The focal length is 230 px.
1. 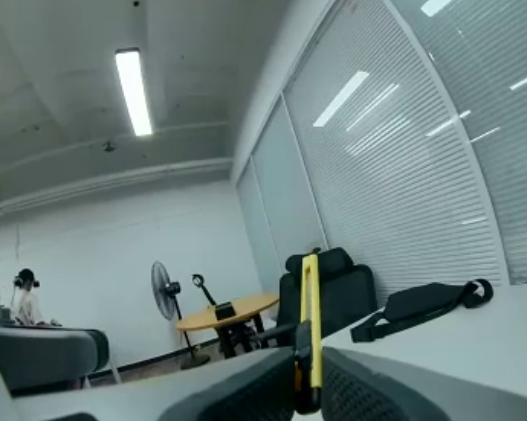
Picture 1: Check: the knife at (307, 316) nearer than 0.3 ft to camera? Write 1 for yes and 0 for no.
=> 0
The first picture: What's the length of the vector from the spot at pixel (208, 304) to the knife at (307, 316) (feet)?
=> 11.4 ft
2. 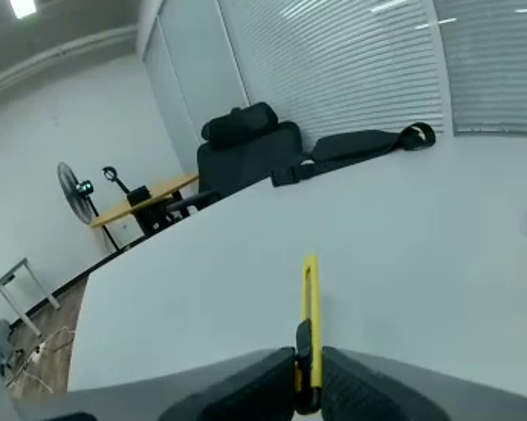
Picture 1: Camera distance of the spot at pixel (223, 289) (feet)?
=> 10.9 ft
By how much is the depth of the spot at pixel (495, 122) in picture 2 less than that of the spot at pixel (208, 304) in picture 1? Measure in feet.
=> 9.1 ft
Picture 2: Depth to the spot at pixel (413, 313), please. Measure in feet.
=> 0.5 ft
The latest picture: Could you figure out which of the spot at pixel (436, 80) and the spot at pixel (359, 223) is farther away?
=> The spot at pixel (436, 80)
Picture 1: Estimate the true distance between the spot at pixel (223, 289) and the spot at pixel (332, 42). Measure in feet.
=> 10.5 ft
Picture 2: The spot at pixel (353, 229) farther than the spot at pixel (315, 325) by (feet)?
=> 0.6 ft
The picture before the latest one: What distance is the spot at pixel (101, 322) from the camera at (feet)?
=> 9.5 ft
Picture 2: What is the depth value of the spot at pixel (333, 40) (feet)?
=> 2.5 ft
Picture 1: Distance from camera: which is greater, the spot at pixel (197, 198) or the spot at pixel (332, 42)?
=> The spot at pixel (197, 198)
